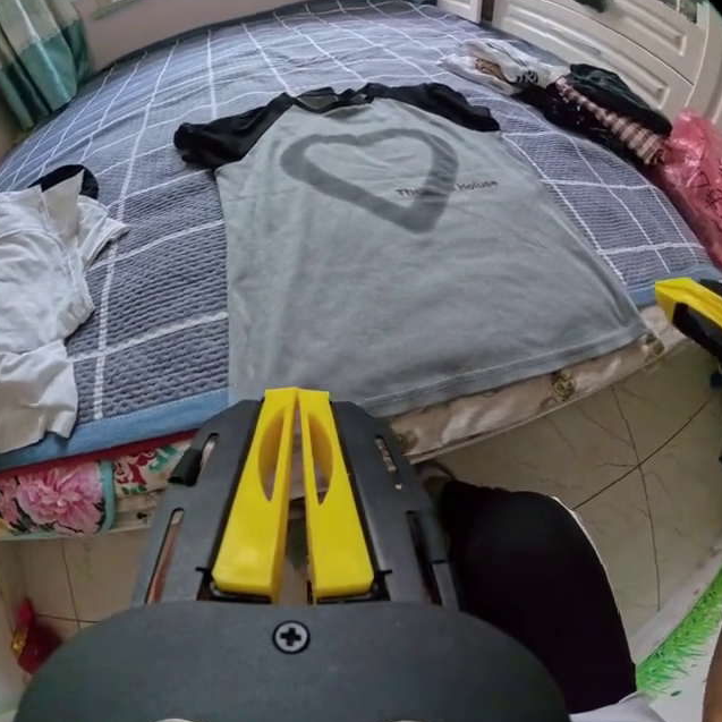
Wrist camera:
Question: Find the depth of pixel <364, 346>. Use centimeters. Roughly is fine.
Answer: about 38 centimeters

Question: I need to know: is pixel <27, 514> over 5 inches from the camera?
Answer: yep

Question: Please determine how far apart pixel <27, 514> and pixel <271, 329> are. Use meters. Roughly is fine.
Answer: about 0.48 meters

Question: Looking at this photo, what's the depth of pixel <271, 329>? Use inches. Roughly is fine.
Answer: about 15 inches

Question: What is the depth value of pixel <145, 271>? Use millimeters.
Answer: about 414 millimeters

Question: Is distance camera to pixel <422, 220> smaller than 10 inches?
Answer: nope

